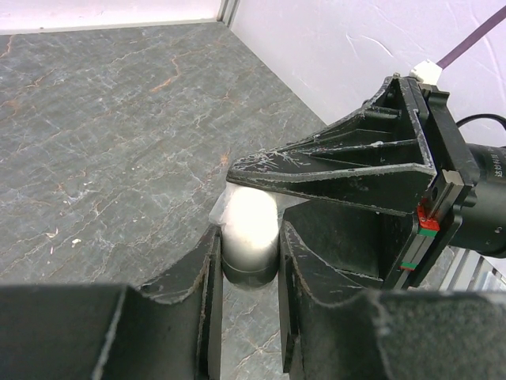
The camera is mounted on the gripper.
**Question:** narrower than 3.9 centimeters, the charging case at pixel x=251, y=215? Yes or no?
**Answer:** yes

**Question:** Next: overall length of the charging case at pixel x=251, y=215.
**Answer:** 4.2 centimeters

